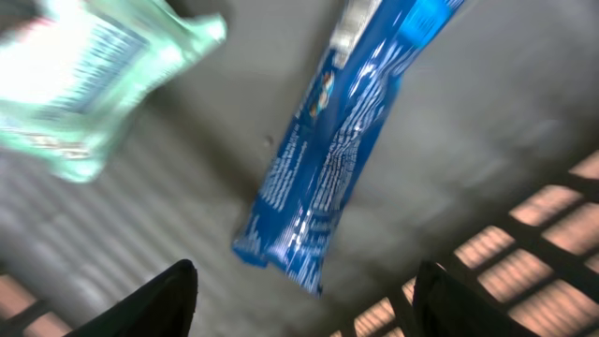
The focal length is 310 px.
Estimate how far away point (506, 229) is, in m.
0.16
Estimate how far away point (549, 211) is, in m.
0.15
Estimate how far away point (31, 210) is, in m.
0.20
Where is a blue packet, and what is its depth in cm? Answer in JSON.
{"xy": [387, 28], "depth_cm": 14.4}
